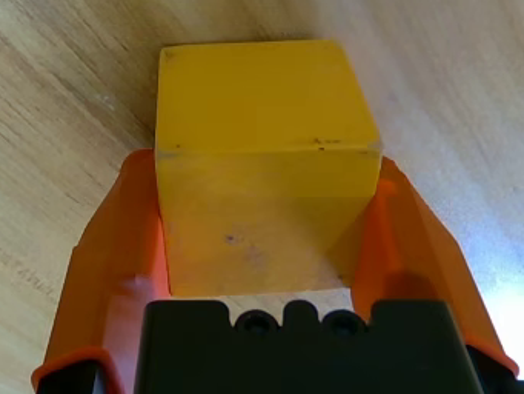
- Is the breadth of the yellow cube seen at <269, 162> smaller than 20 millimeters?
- Nope
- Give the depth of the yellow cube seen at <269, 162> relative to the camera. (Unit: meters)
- From where the picture was taken, the yellow cube seen at <269, 162> is about 0.110 meters away.
